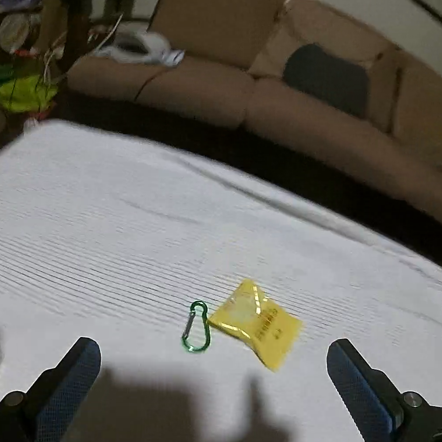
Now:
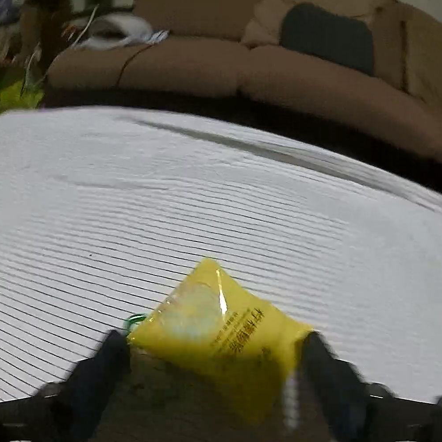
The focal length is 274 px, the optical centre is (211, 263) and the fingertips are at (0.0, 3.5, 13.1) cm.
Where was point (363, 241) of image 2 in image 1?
[338, 274]
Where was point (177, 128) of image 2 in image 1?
[213, 177]
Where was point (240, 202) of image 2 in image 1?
[259, 241]
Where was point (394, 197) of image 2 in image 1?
[360, 244]
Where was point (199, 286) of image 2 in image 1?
[245, 294]
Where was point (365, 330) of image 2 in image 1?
[332, 328]
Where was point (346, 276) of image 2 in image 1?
[324, 295]
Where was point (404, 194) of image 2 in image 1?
[367, 242]
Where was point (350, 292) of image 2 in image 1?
[325, 305]
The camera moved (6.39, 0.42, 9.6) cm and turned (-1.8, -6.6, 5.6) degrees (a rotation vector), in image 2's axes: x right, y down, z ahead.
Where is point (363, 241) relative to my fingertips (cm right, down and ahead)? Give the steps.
In image 1: (338, 274)
Lens distortion: too large to triangulate
Depth ≈ 18.1 cm
Right of the camera ≈ 11.3 cm
Down from the camera ≈ -1.7 cm
Offset = (right, down, depth) - fingertips = (11.3, -1.7, 18.1) - (0.0, 3.5, 13.1) = (11.3, -5.2, 5.0) cm
Between the fingers? no
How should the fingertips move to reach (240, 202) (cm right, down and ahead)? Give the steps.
In image 1: (259, 241)
Lens distortion: small
With the camera's turn undone = (259, 241) rotated by (1.8, 6.6, -5.6) degrees = (290, 225)
Shift in x = 290 - 240 = 50 px
Pixels from centre = 290 - 211 = 79 px
Depth = (focal length * move right - pixels from centre * move ahead) / shift = (274 * 6.39 - 79 * 9.6) / 50 = (1750.86 - 758.4) / 50 = 992.46 / 50 = 19.8 cm
Right of the camera = (x - centre x) * depth / focal length = (240 - 211) * 19.8 / 274 = 2.1 cm
Down from the camera = (y - centre y) * depth / focal length = (202 - 263) * 19.8 / 274 = -4.4 cm
Offset = (right, down, depth) - fingertips = (2.1, -4.4, 19.8) - (0.0, 3.5, 13.1) = (2.1, -7.9, 6.7) cm
Between the fingers? no
